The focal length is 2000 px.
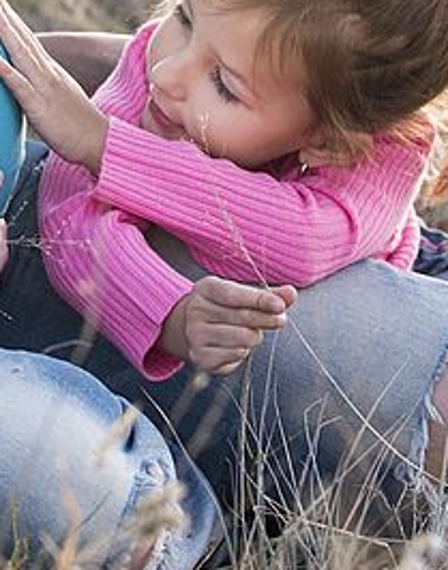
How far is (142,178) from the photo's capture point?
2.46 metres

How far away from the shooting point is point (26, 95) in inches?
98.2

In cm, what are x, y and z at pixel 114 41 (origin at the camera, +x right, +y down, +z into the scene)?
(-16, -36, 297)

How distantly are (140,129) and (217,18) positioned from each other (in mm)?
170

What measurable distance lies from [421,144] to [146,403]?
1.62ft

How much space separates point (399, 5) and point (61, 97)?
1.43 feet

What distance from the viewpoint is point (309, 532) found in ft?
7.87

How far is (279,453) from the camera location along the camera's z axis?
2.55 meters

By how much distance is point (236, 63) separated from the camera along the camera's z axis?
2445 mm

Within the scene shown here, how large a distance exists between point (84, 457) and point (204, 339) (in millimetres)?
210

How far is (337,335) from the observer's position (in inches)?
97.9

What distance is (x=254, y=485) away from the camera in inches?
99.7

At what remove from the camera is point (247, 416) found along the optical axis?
2544 millimetres

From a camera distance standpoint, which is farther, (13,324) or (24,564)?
(13,324)

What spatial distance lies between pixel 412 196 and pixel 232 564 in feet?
1.77

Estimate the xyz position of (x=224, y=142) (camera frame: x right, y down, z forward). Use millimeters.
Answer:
(0, -177, 2488)

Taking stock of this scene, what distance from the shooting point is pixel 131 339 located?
97.2 inches

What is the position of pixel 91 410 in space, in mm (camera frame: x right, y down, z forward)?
(-155, 147, 2330)

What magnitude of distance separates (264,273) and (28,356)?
32 centimetres
